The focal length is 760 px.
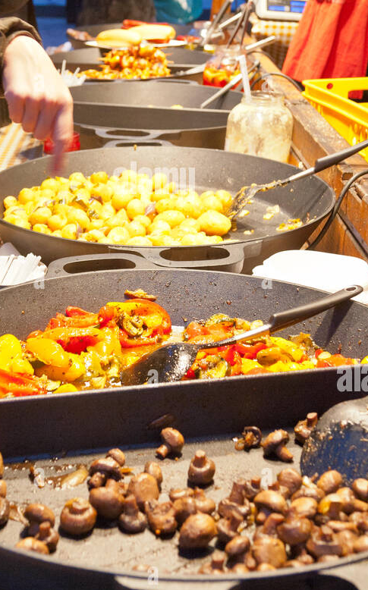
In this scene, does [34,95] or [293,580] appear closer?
[293,580]

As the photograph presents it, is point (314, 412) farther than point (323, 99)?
No

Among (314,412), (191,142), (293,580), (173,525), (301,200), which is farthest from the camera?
(191,142)

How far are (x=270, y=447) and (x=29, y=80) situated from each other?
742mm

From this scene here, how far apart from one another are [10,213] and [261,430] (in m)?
0.93

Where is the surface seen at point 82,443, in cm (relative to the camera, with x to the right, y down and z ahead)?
(-15, 22, 116)

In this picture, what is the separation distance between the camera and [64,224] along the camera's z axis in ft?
6.02

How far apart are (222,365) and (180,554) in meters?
0.40

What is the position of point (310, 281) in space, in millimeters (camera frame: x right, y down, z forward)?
(264, -29, 1610)

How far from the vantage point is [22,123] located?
1.34 m

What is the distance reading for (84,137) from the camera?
2616mm

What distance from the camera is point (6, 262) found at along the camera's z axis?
5.21 feet

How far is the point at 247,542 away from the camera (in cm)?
94

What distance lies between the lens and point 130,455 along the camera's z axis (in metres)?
1.17

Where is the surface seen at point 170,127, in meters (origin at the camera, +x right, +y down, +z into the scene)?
(-0.05, -0.59, 2.62)

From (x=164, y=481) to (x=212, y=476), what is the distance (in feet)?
0.24

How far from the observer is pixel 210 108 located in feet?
9.75

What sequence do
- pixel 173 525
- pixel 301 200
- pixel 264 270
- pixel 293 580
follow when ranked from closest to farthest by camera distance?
pixel 293 580
pixel 173 525
pixel 264 270
pixel 301 200

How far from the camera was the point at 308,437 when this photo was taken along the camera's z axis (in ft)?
3.83

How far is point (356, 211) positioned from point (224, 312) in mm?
547

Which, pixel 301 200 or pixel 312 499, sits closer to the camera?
pixel 312 499

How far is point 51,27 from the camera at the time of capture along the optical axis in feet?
34.1

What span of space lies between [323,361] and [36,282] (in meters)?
0.54
